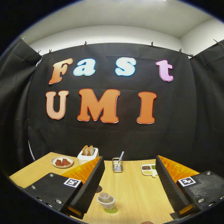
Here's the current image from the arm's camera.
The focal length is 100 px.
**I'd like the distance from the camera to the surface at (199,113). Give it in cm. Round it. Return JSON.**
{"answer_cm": 68}

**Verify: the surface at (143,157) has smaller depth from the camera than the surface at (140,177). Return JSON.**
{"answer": false}

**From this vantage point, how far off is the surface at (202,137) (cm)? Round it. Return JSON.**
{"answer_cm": 61}

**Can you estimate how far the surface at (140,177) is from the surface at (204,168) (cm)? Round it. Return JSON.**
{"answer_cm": 64}

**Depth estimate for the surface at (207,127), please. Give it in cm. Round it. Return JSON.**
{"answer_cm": 57}

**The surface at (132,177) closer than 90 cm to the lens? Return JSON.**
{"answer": true}

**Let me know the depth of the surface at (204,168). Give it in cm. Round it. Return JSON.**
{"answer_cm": 47}

